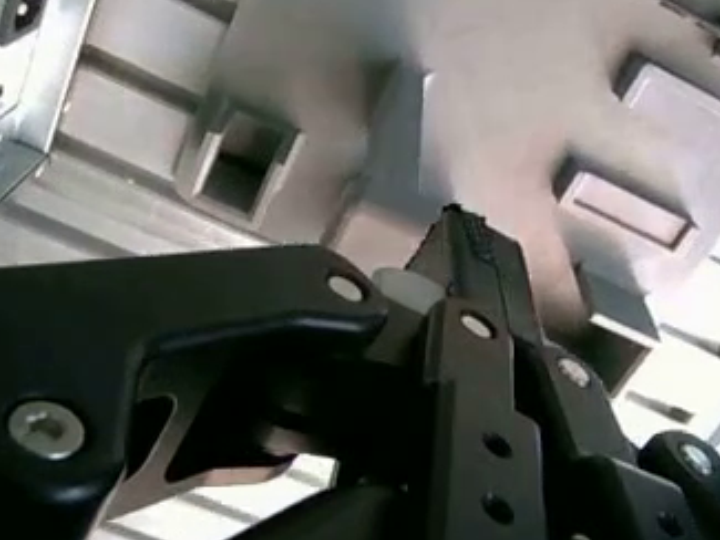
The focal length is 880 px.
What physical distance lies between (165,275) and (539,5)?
10.28 inches

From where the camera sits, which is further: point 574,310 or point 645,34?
point 574,310

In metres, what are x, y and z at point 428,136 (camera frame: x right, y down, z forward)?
(0.028, -0.053, 0.354)

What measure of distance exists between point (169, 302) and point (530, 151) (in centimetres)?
27.5

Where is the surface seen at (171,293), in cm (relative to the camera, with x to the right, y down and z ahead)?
(-2.1, 0.3, 10.2)

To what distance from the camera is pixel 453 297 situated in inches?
4.97

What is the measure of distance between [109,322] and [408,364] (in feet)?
0.134

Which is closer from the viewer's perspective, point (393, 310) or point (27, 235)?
point (393, 310)

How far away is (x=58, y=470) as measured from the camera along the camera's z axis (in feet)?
0.240

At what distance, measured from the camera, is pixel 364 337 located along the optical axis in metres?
0.113

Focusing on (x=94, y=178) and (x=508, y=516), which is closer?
(x=508, y=516)

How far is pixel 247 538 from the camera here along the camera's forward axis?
0.079 m

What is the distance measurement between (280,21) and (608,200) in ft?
0.479

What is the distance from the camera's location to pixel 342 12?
33.5 cm

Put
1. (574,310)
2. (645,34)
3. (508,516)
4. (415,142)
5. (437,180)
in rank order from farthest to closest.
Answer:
(574,310), (437,180), (645,34), (415,142), (508,516)

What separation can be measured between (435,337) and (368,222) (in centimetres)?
10.7

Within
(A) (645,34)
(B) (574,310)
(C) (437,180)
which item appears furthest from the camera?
(B) (574,310)

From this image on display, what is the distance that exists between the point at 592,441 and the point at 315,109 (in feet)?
0.855

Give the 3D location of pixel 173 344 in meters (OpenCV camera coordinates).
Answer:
(-0.020, 0.008, 0.095)

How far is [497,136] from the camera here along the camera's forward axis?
0.352 meters

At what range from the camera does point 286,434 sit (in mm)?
113

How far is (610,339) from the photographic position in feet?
1.237

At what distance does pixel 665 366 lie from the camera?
0.405 m
